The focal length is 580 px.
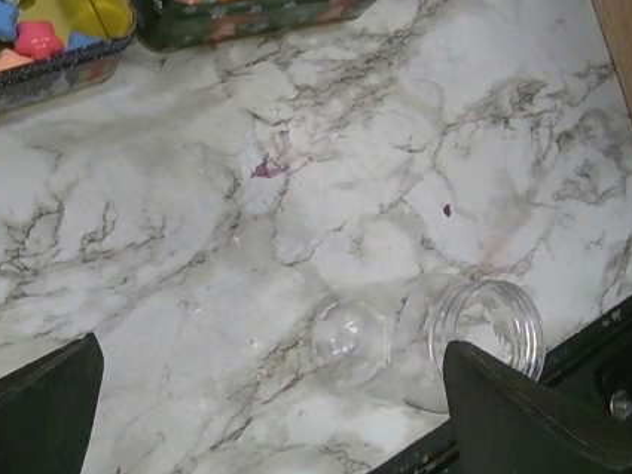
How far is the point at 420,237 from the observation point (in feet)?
1.395

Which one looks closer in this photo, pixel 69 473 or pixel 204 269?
pixel 69 473

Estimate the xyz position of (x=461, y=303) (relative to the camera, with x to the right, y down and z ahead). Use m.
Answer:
(0.066, 0.031, 0.265)

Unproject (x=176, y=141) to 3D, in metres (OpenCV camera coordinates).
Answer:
(-0.082, -0.055, 0.344)

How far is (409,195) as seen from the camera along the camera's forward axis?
0.426 metres

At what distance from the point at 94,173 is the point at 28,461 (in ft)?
0.778

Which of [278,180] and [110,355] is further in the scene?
[278,180]

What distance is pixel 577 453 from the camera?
0.257 feet

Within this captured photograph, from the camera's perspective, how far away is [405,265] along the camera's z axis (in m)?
0.414

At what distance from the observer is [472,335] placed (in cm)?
26.7

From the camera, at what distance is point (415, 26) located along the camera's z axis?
0.453 m

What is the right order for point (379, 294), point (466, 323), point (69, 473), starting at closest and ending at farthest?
point (69, 473) → point (466, 323) → point (379, 294)

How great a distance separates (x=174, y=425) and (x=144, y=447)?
0.065ft

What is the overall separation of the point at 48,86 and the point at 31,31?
0.099 feet

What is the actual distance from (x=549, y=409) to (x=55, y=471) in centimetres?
9.7

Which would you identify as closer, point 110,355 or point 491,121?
point 110,355

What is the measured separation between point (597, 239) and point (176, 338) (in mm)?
390

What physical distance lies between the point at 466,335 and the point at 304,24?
9.30 inches

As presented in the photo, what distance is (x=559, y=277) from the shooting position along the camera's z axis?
0.495m

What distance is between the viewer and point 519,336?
28.1 centimetres

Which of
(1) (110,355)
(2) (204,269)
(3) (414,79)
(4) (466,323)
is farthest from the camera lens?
(3) (414,79)

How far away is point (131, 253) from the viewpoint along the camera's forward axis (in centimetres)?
32.1

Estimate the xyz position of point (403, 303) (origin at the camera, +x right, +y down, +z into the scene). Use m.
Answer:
(0.061, 0.047, 0.406)
